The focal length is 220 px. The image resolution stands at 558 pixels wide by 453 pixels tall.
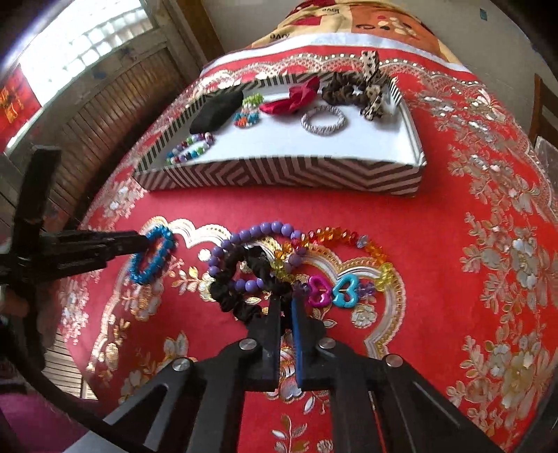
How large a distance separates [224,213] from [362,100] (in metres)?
0.223

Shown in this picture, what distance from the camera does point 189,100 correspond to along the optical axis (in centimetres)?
42.3

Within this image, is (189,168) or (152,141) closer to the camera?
(189,168)

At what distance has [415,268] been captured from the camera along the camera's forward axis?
13.0 centimetres

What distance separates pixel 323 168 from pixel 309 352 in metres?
0.130

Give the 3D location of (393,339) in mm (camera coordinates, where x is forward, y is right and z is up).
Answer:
(114, 72, -59)

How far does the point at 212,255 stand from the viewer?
0.169 m

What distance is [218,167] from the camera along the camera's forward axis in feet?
0.597

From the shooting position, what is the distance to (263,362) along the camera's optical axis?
0.239 ft

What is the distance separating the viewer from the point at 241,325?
0.472 ft

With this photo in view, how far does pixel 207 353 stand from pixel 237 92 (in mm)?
371

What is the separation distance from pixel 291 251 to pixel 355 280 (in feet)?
0.157

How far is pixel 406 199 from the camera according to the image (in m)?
0.155

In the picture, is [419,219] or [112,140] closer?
[419,219]

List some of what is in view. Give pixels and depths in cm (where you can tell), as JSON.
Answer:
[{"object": "black scrunchie", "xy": [241, 282], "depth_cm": 15.1}, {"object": "purple bracelet", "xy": [262, 230]}, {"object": "rainbow bracelet", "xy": [349, 240]}]

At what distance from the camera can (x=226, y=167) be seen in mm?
180

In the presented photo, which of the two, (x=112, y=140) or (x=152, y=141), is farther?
(x=112, y=140)

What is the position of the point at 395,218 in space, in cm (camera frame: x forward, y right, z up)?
(15.0, 9.0, 2.3)
